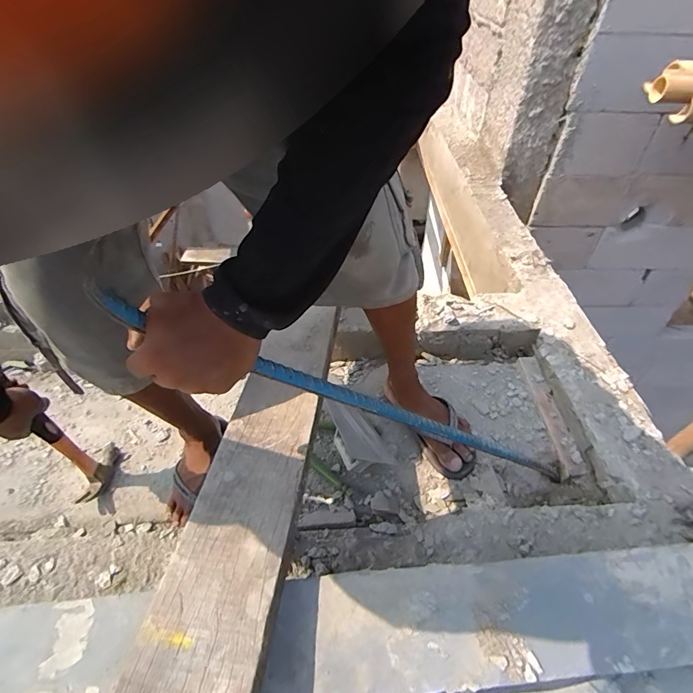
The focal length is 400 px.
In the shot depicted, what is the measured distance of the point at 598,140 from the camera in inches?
49.13

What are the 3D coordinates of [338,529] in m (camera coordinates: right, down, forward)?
(-0.014, 0.303, 0.663)

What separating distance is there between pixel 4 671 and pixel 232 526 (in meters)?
0.251

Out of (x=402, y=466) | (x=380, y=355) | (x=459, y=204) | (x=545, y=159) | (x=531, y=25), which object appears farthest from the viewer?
(x=459, y=204)

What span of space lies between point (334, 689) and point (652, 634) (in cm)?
33.3

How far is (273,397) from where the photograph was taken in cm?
59.3

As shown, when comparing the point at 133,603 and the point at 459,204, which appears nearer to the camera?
the point at 133,603

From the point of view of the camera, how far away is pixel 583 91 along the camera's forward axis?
1186 mm

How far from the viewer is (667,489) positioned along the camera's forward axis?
632mm

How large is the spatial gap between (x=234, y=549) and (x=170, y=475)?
0.403m

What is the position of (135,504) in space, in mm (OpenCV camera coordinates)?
(-385, 289, 732)

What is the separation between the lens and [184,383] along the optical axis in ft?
1.158

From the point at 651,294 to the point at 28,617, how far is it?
6.939 feet

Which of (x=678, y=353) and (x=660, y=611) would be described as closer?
(x=660, y=611)

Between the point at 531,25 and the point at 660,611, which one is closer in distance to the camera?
the point at 660,611

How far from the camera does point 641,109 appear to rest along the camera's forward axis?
1.178 m

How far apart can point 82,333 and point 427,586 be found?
1.595 feet

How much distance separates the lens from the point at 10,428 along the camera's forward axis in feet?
1.868

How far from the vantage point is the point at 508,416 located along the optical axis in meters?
0.830

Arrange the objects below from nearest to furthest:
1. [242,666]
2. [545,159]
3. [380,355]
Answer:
[242,666], [380,355], [545,159]

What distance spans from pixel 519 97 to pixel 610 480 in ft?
3.743

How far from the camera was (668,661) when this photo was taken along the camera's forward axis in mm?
402

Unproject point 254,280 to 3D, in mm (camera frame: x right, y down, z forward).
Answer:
(-79, -56, 343)
